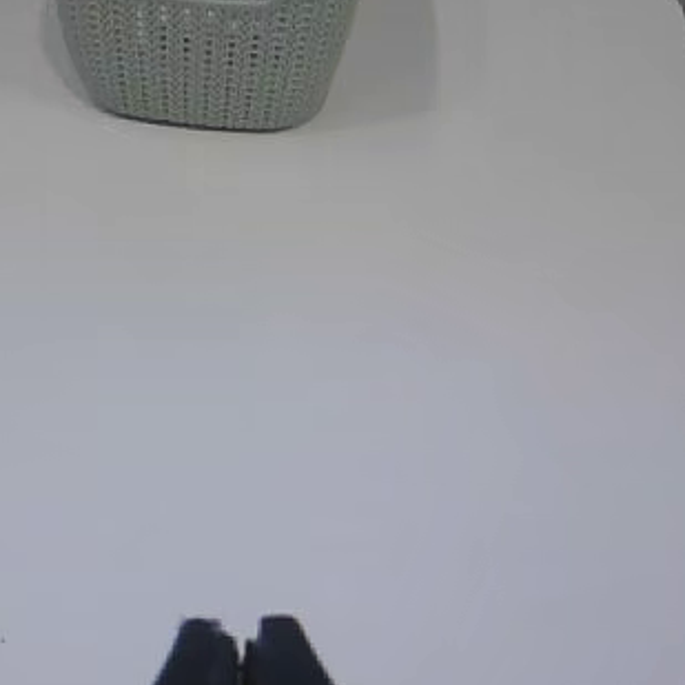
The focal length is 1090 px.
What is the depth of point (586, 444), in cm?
43.3
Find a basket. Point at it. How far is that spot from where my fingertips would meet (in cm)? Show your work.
Where the fingertips would meet: at (233, 653), depth ~ 12.1 cm
Basket: at (207, 34), depth ~ 49.7 cm
Forward = object depth - fingertip depth = 49.7 - 12.1 = 37.6 cm
Right of the fingertips ~ -1.5 cm
Down from the fingertips ~ -20.3 cm
Total distance = sqrt(forward**2 + right**2 + down**2) = sqrt(37.6**2 + (-1.5)**2 + (-20.3)**2) = 42.8 cm
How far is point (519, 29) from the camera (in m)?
0.626
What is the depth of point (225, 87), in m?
0.524
